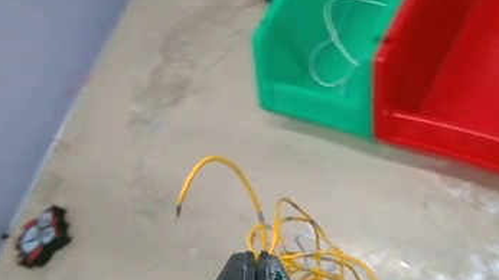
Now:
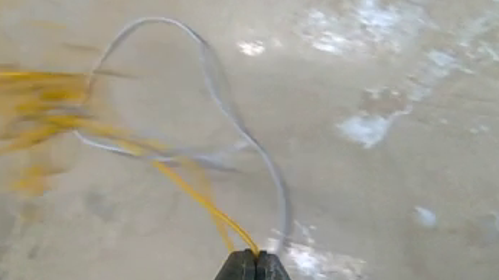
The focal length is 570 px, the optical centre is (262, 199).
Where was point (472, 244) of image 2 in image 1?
out of view
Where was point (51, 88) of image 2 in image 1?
out of view
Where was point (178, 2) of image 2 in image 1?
[344, 247]
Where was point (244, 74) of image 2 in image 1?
out of view
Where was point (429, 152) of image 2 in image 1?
out of view
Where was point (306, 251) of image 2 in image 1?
out of view
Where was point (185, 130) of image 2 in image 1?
out of view
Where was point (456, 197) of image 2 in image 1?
out of view
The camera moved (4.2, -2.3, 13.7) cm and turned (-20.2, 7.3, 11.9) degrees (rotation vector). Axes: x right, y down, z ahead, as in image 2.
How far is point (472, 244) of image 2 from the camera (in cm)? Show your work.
Same point in image 1: out of view, so can't triangulate
Depth: about 23.8 cm
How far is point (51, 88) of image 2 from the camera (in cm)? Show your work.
Same point in image 1: out of view, so can't triangulate
Depth: about 34.1 cm
